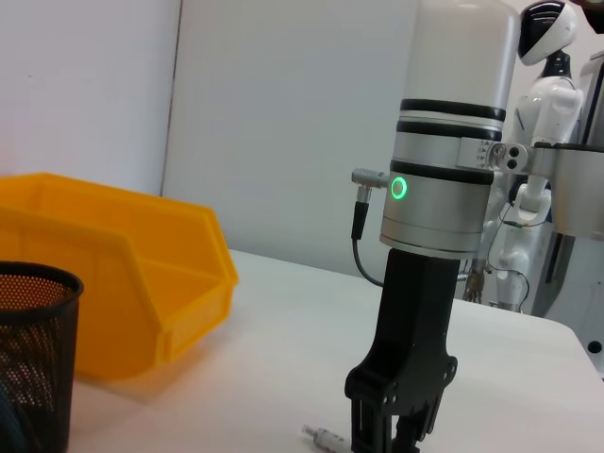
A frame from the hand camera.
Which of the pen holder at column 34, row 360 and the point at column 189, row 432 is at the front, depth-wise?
The nearer one is the pen holder at column 34, row 360.
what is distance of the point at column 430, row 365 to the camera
It's roughly 33.6 centimeters from the lens.
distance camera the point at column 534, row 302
200.5 centimeters, roughly.
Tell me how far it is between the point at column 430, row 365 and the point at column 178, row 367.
Around 22.7 centimeters, point to point.
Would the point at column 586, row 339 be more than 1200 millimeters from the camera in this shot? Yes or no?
Yes
